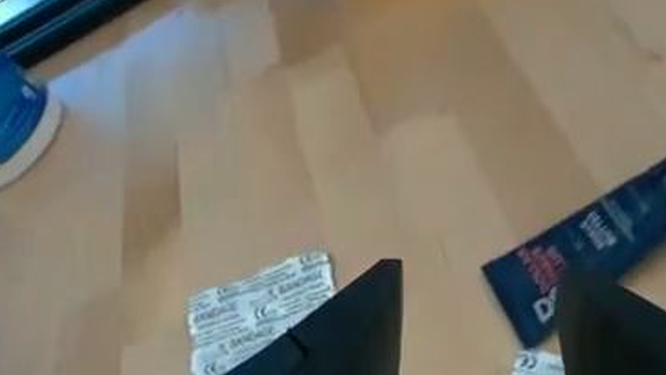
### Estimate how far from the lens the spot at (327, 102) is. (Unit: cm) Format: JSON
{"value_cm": 39.9}

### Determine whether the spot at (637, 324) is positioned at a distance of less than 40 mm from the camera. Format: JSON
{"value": false}

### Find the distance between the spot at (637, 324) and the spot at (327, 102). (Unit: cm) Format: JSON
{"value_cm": 33.6}

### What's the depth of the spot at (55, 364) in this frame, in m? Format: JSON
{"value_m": 0.389}

